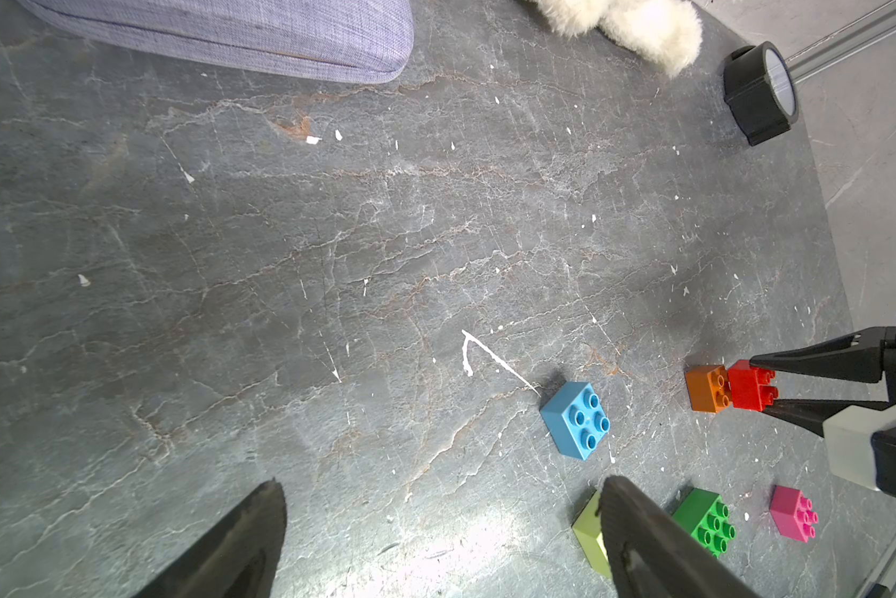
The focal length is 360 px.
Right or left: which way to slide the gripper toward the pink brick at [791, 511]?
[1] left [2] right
[2] right
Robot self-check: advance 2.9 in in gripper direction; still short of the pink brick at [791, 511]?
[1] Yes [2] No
[1] Yes
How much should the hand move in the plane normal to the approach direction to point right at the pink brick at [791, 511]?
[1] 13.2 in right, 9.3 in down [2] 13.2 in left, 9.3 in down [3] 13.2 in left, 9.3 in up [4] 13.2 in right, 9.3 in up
[1] 13.2 in right, 9.3 in down
